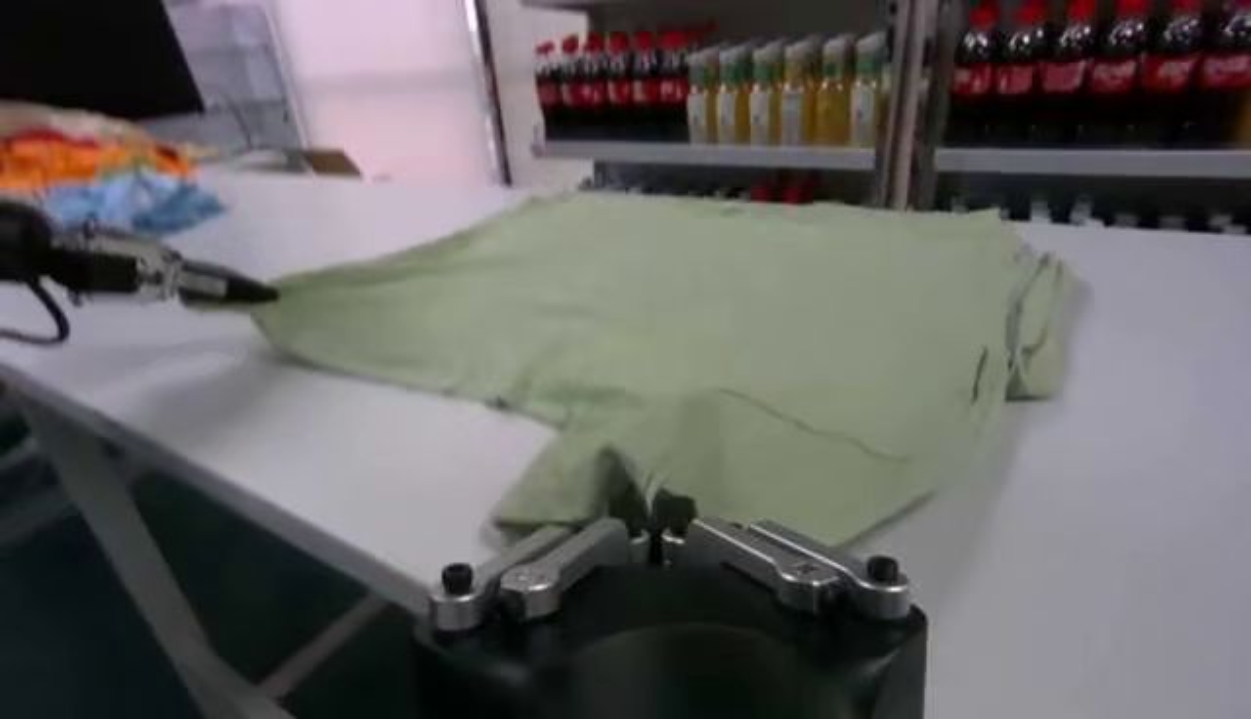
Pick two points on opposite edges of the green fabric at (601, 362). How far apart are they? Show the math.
True size ≈ 51.5 cm
Edge pixels: (278, 347), (1055, 384)
Apparent size = √((1055 − 278)² + (384 − 347)²) = 778 px
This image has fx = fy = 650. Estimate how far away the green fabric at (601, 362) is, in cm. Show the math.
Depth = focal length × true size ÷ apparent size = 650 × 51.5 ÷ 778 = 43.0 cm
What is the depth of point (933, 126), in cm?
122.1
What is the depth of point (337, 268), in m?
0.589
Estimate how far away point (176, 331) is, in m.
0.551
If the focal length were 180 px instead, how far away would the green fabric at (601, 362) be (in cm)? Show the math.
Depth = focal length × true size ÷ apparent size = 180 × 51.5 ÷ 778 = 11.9 cm
